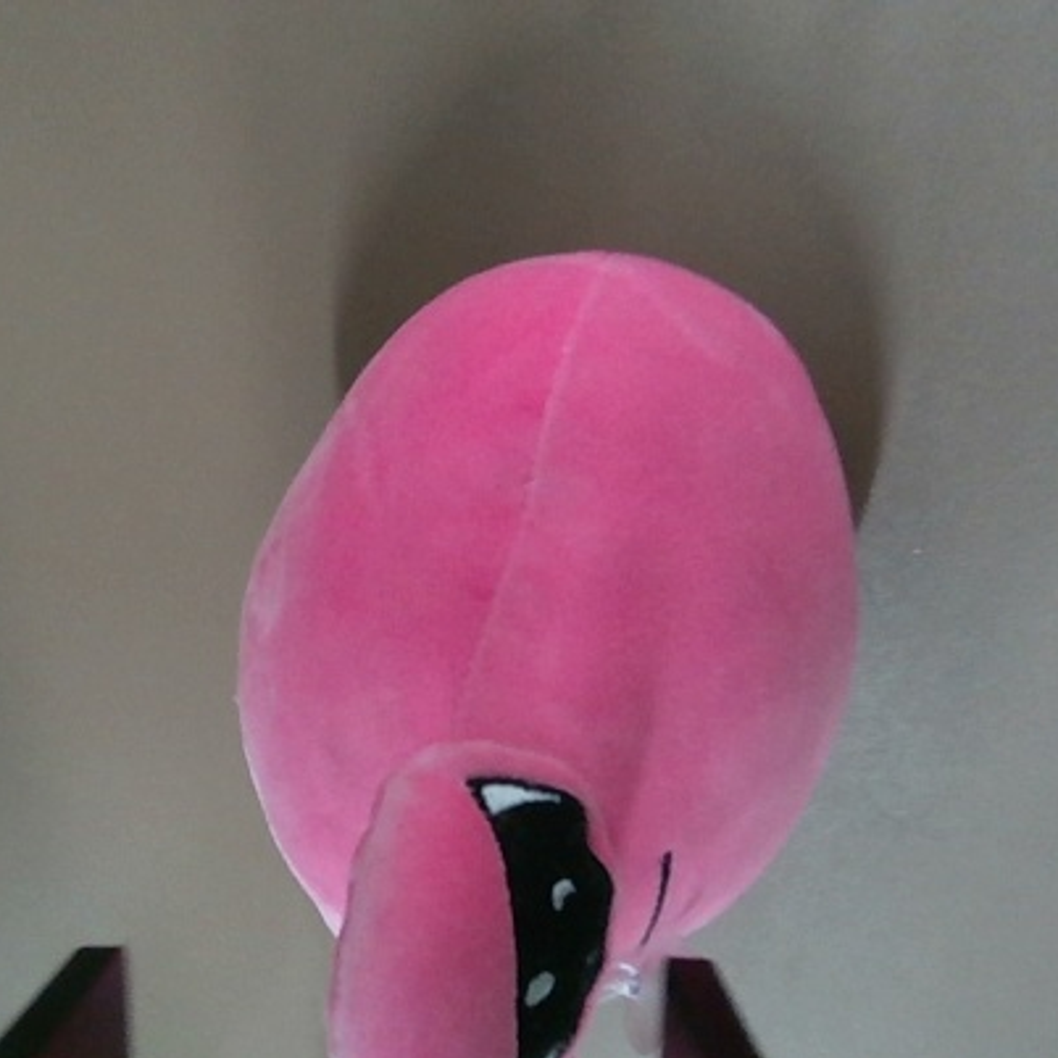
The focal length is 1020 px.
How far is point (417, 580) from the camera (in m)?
0.185
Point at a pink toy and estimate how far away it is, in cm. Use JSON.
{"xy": [546, 643], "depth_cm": 17.3}
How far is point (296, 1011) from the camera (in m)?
0.497
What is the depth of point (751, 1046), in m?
0.126
